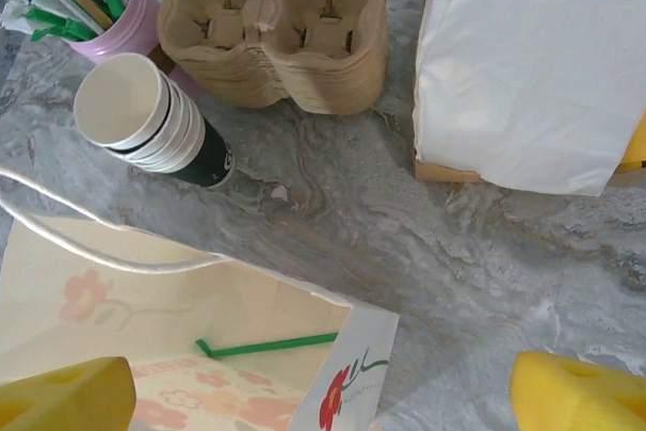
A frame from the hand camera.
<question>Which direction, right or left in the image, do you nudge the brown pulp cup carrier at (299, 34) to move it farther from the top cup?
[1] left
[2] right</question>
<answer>2</answer>
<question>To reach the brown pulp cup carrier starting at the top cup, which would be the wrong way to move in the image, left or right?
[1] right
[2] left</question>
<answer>2</answer>
